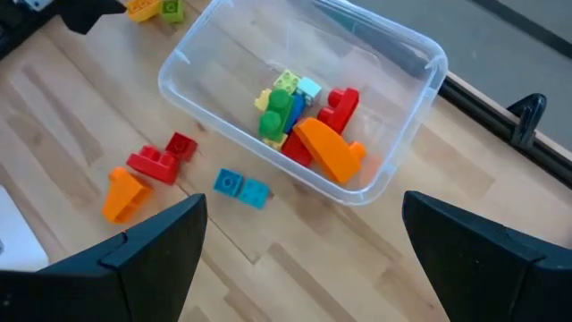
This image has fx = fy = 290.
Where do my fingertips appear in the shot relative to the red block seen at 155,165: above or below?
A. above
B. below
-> B
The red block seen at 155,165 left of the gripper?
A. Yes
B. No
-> A
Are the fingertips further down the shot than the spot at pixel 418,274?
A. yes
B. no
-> B
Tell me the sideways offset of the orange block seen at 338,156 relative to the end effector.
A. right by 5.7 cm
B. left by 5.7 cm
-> A
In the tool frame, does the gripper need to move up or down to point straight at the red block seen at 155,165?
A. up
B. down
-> B
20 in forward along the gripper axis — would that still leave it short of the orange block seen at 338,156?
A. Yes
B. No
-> B
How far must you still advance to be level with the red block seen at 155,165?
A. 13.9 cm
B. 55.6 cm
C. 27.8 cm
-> C
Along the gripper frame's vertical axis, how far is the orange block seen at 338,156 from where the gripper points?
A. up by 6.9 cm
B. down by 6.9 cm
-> B
